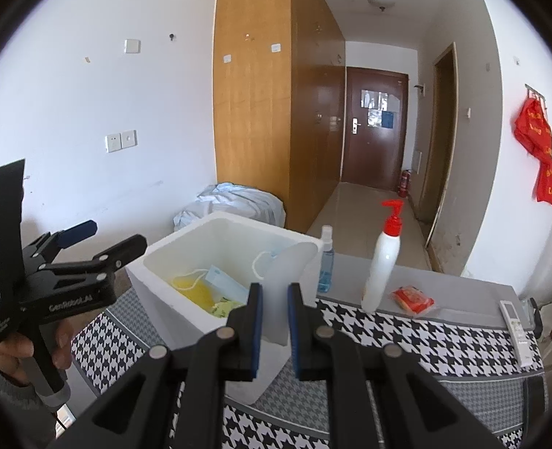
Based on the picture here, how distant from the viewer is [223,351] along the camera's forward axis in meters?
0.07

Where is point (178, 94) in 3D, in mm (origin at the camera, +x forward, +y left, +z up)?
(1095, 588, 791)

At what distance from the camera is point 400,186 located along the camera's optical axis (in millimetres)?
3163

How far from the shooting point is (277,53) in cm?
107.9

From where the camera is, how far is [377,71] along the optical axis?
2.68m

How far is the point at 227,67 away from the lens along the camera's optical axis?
122.8 centimetres

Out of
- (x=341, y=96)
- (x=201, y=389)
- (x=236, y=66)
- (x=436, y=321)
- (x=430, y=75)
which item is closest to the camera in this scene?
(x=201, y=389)

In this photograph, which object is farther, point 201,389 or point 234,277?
point 234,277

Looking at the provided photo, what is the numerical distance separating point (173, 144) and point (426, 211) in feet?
8.98

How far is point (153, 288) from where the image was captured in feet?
0.60

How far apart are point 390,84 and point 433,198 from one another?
1973 millimetres

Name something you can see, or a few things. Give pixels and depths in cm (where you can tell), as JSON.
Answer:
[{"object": "pump bottle", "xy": [382, 263], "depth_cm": 30.8}, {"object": "spray bottle", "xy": [326, 261]}, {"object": "box", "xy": [217, 272], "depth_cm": 30.7}, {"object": "table", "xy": [439, 345], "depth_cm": 26.0}, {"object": "packet", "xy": [413, 300], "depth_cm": 33.8}, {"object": "remote", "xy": [516, 327]}]

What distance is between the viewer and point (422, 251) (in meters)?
1.82

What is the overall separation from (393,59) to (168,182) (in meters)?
3.69

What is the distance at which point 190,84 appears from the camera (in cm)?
114.8

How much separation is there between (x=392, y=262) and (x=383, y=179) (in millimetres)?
3609

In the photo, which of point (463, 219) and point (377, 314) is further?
point (463, 219)

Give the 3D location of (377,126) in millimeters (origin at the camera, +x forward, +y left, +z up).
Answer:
(3097, -1631, 1598)
